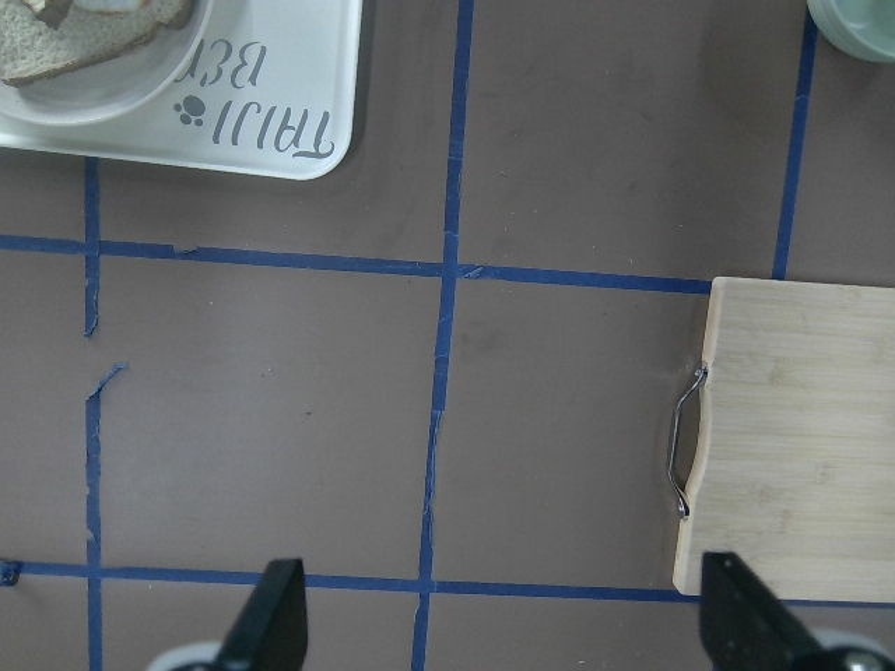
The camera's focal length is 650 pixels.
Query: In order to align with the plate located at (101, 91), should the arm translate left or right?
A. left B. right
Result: A
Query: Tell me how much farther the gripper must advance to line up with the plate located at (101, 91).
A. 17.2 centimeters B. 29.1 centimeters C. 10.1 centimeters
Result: B
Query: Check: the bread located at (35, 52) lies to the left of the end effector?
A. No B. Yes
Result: B
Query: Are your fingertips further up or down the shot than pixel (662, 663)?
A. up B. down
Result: A
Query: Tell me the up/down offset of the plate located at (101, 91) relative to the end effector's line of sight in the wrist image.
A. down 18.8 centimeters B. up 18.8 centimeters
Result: B
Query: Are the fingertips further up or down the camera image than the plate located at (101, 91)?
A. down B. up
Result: A
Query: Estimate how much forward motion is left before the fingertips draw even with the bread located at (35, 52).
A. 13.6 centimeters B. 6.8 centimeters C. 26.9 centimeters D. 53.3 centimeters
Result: C
